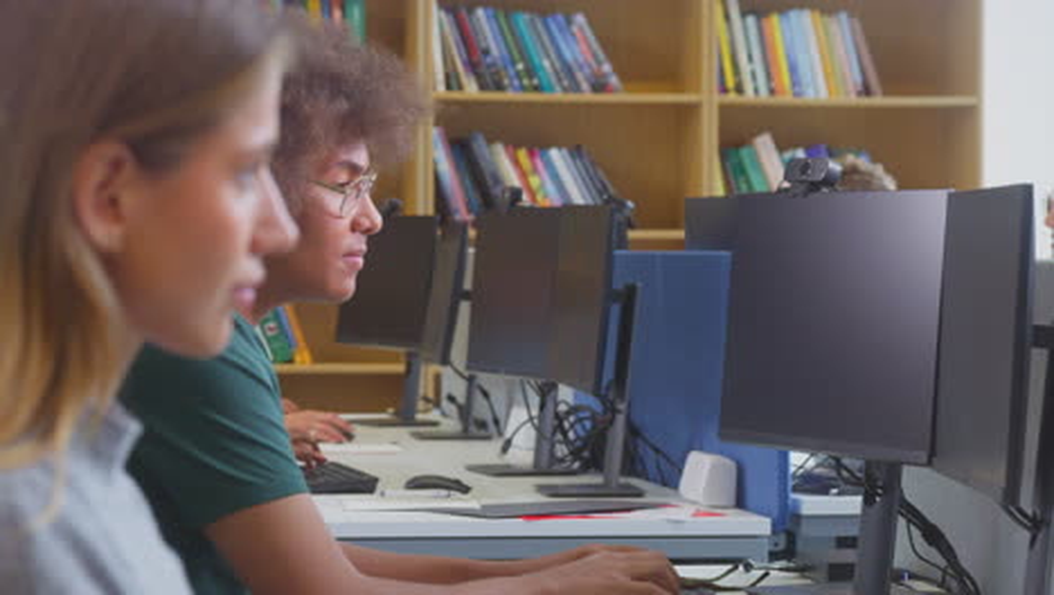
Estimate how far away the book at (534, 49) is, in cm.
474.6
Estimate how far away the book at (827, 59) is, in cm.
484.8
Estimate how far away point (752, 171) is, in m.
4.840
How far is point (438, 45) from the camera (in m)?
4.664
